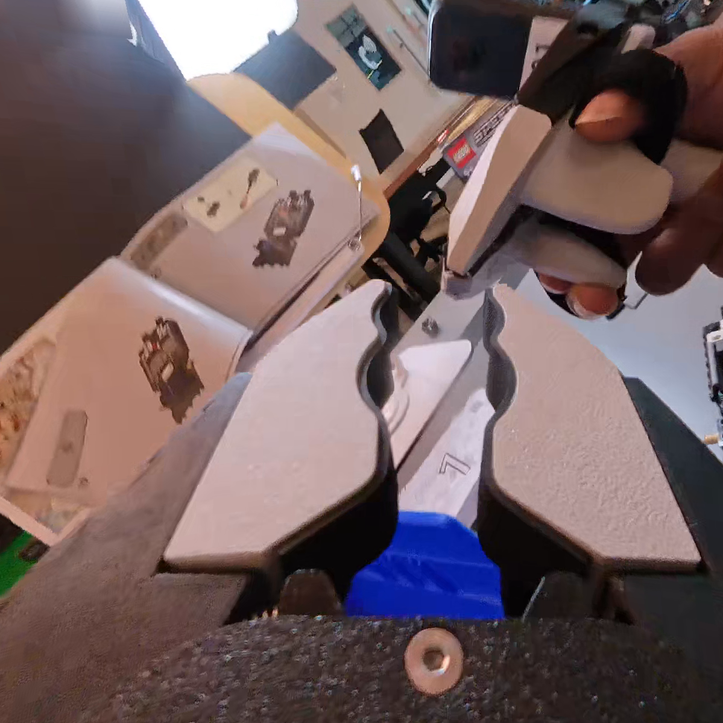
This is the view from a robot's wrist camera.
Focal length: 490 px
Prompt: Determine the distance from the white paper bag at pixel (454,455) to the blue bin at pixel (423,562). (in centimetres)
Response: About 16 centimetres

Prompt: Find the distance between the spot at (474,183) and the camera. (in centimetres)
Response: About 14 centimetres

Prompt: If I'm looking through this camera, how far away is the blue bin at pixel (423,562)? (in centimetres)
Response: About 22 centimetres

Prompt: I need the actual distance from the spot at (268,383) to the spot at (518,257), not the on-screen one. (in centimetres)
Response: About 11 centimetres

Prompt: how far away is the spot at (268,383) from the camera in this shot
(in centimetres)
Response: About 9 centimetres

